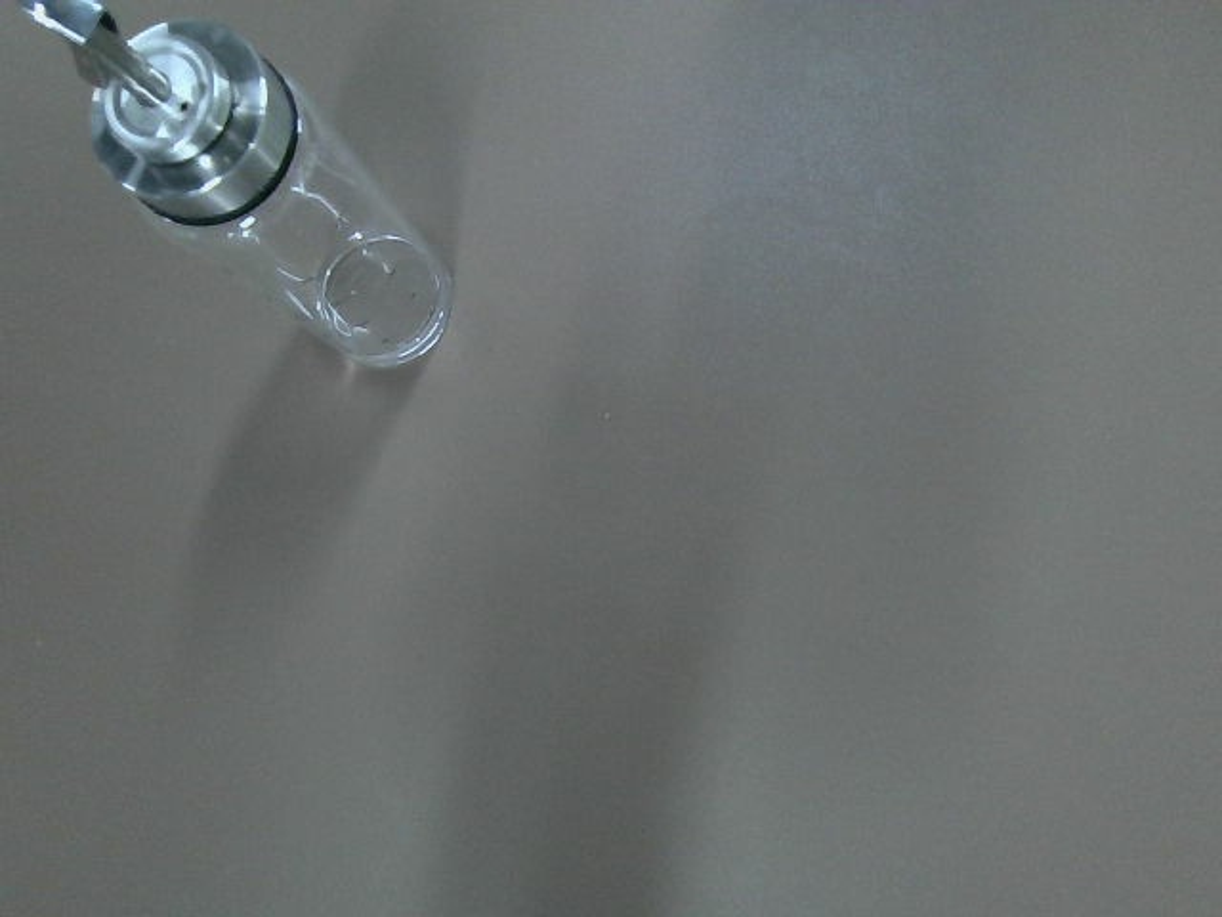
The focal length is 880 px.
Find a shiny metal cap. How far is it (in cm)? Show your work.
Position in the image: (205, 153)
Edges: (137, 194), (253, 52)
Size in pixels = sqrt((253 - 137)^2 + (194 - 52)^2) = 183 px
Physical size ≈ 4.9 cm
Distance = focal length * physical size / size in pixels = 880 * 4.9 / 183 = 23.6 cm
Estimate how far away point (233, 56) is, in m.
0.230
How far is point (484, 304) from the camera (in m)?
0.392
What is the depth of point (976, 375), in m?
0.373
